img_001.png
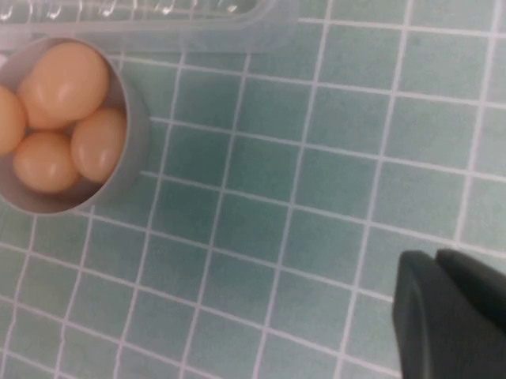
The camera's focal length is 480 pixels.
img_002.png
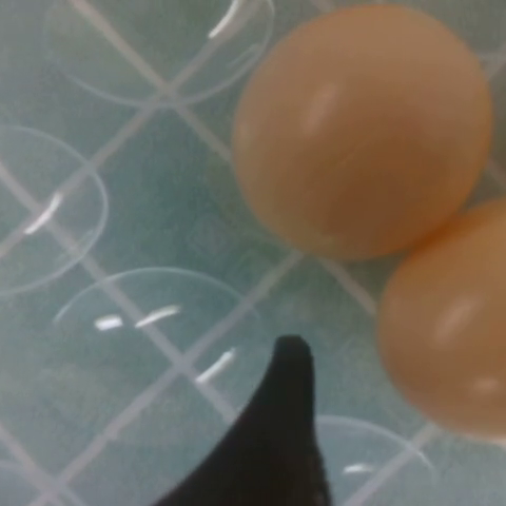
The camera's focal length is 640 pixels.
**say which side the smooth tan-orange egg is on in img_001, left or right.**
Left.

